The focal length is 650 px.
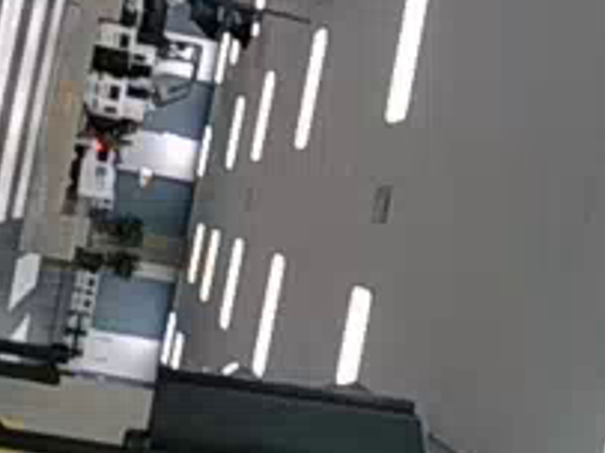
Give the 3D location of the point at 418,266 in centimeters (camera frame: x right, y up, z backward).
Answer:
(62.2, -21.9, -380.3)

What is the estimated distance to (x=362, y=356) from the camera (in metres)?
4.314

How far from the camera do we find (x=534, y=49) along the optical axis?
122.55 inches

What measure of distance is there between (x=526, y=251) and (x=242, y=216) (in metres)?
6.177

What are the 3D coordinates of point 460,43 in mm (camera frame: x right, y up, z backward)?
(866, 1042, -3817)

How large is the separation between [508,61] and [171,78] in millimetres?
9732

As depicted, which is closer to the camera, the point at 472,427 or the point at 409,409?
the point at 409,409

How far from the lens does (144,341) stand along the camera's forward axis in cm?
1306.4

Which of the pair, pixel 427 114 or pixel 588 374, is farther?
pixel 427 114

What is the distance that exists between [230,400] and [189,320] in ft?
34.103

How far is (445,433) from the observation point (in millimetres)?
3254

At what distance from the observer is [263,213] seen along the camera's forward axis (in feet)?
25.475

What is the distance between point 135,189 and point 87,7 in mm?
6627

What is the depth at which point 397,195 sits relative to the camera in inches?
167.82

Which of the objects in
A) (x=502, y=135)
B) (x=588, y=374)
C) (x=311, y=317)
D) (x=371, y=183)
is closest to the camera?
(x=588, y=374)

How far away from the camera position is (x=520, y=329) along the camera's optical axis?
9.428 ft

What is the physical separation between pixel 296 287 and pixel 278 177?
71.07 inches

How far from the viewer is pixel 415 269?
3.851 metres

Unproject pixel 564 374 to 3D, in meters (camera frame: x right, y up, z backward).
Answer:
(0.930, -0.533, -2.589)

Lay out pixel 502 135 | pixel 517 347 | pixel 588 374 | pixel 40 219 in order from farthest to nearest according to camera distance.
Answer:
pixel 40 219 > pixel 502 135 > pixel 517 347 > pixel 588 374

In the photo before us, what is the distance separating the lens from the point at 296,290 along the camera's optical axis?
591.1 cm

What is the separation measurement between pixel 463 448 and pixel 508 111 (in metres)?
1.563

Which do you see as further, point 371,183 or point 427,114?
point 371,183
